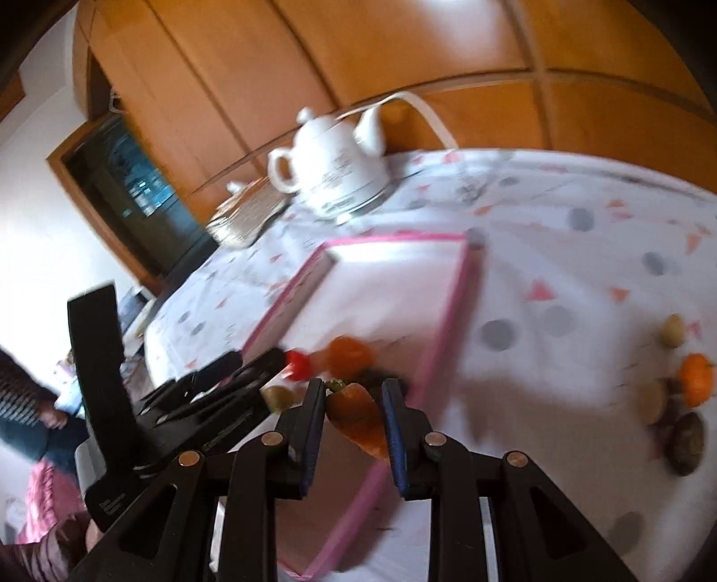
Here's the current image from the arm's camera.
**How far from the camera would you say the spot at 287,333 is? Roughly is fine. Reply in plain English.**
The spot at 287,333 appears at a camera distance of 12 inches.

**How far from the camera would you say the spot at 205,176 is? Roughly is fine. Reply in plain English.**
The spot at 205,176 appears at a camera distance of 36 inches.

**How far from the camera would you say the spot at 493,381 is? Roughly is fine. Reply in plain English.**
The spot at 493,381 appears at a camera distance of 7 inches.

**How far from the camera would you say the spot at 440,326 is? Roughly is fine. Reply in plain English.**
The spot at 440,326 appears at a camera distance of 7 inches.

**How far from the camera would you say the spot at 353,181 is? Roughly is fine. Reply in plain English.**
The spot at 353,181 appears at a camera distance of 15 inches.

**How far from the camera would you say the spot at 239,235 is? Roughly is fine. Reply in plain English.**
The spot at 239,235 appears at a camera distance of 22 inches.

